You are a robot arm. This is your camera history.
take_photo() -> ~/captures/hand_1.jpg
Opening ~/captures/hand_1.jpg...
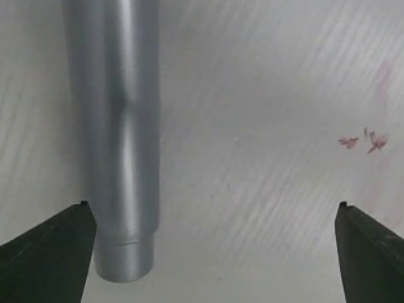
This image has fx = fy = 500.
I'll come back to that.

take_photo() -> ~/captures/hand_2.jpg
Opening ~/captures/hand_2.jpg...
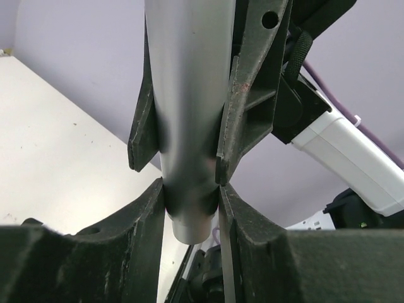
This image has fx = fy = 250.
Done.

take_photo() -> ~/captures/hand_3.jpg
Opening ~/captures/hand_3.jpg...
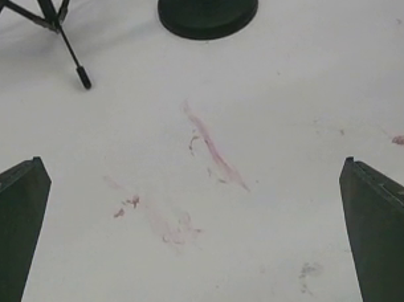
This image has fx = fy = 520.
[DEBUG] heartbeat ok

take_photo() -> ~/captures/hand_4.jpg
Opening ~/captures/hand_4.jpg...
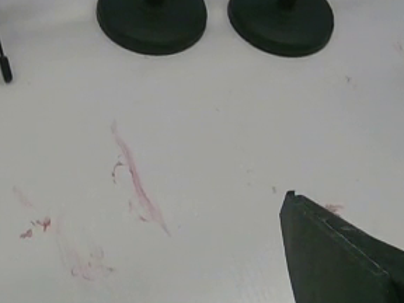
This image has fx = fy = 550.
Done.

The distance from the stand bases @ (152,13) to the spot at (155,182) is 18cm.
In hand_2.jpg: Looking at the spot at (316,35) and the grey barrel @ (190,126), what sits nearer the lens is the grey barrel @ (190,126).
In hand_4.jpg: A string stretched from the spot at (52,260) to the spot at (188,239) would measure 10cm.
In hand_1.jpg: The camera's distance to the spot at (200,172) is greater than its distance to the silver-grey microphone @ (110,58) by 5cm.
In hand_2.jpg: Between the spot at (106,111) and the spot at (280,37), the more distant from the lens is the spot at (106,111).
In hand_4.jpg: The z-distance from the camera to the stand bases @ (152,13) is 53cm.
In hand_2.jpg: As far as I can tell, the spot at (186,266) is 57cm from the camera.
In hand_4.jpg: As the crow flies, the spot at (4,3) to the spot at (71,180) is 21cm.
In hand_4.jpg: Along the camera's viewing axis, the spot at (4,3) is 52cm out.
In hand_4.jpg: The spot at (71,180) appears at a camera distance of 43cm.
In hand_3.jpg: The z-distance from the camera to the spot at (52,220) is 43cm.
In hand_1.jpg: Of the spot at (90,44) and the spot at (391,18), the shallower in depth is the spot at (90,44).
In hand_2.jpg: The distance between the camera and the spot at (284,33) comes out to 13cm.
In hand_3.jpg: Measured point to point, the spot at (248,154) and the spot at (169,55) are 15cm apart.
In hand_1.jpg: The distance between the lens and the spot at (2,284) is 9cm.
